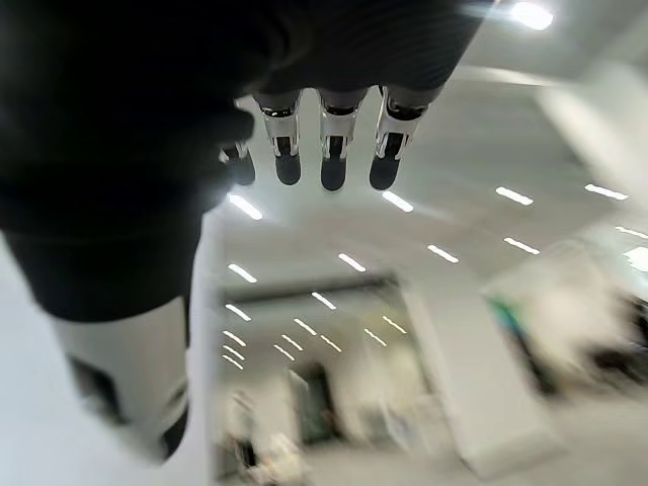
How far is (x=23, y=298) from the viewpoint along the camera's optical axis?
2.021 ft

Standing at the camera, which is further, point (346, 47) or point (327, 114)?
point (327, 114)

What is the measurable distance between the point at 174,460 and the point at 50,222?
73.8 centimetres

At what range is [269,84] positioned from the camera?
0.267 feet

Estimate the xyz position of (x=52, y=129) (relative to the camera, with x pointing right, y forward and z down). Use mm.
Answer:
(-37, 46, -18)

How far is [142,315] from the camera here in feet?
0.210

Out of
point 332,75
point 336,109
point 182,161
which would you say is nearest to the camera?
point 182,161

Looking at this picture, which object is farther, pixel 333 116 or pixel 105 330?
pixel 333 116

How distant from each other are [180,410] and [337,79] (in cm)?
9.5

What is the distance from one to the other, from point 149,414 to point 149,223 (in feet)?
0.160

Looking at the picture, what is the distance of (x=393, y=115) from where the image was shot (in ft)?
0.423

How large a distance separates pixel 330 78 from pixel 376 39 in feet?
0.047

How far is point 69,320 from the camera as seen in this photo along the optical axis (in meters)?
0.061

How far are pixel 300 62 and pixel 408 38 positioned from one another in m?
0.024

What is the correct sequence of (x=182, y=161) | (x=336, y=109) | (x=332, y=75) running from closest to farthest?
(x=182, y=161)
(x=332, y=75)
(x=336, y=109)

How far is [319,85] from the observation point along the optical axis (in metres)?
0.086

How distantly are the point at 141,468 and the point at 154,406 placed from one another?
704 mm

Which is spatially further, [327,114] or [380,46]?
[327,114]

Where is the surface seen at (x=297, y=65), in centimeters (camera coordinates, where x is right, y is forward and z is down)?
(-0.3, 7.5, -4.5)

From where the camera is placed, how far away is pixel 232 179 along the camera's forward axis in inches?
3.13

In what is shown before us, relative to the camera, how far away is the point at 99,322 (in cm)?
6.1

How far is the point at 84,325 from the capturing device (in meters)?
0.061

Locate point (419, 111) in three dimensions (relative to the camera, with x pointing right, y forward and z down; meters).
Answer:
(0.043, 0.126, -0.057)
